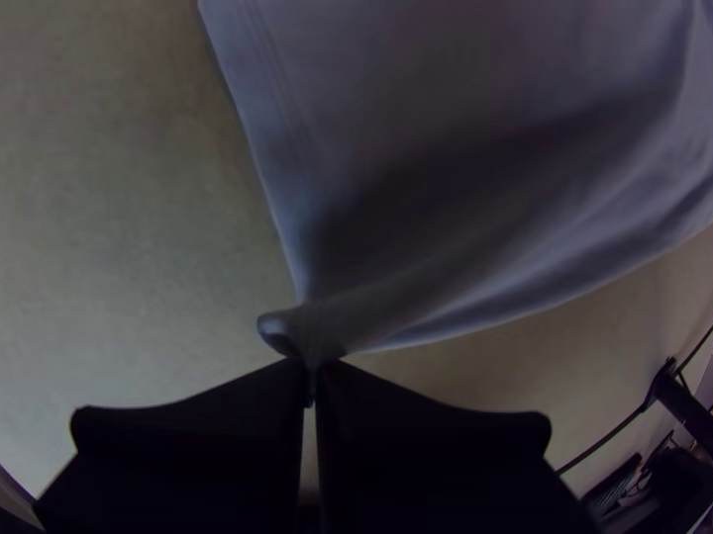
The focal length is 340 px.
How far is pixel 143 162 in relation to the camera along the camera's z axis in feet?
0.323

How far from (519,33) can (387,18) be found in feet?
0.186

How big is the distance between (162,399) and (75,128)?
0.123m

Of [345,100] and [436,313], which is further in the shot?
[436,313]

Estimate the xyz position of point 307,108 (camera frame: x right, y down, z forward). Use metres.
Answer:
(-0.014, -0.050, 0.099)

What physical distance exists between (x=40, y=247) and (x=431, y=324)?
0.166m

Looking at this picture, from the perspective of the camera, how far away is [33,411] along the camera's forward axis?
0.118 meters

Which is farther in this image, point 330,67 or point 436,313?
point 436,313

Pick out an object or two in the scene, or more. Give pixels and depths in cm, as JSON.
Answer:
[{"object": "shirt", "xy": [489, 179], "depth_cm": 12.0}]

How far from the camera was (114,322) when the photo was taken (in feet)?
0.375

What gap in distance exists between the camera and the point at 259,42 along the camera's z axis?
8.9 centimetres

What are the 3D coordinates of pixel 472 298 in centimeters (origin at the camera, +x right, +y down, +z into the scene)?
(4.7, 1.2, 13.3)

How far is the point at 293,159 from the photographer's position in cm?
10.5

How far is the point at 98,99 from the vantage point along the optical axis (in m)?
0.086

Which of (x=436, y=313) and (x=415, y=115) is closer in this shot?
(x=415, y=115)

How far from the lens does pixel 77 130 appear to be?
0.286 feet

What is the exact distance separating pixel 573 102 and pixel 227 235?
0.154m

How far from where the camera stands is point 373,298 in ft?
0.400
